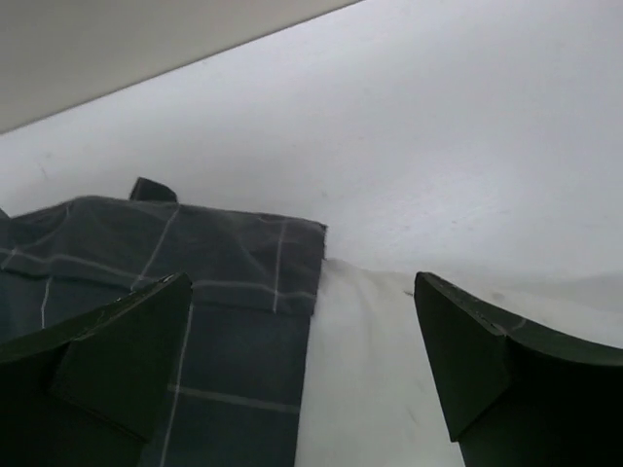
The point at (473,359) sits 9.1cm from the camera.
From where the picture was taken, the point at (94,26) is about 35.3cm away.
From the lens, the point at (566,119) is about 41.0cm away.
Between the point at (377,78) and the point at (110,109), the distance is 31.6cm.
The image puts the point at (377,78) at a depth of 43.1cm.
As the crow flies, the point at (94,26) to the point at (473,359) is 42.2cm.
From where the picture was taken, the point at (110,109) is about 44.7cm away.
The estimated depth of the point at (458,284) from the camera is 38.6cm.
